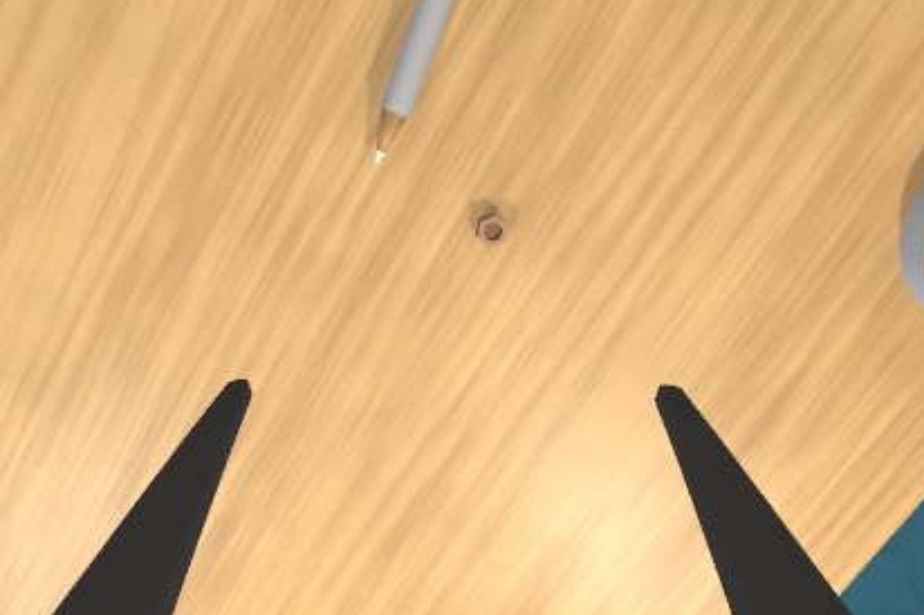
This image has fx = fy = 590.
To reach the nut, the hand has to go right.
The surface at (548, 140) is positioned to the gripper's right.
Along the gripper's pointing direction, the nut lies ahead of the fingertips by 12.8 cm.
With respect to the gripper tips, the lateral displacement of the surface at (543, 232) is 4.3 cm right.
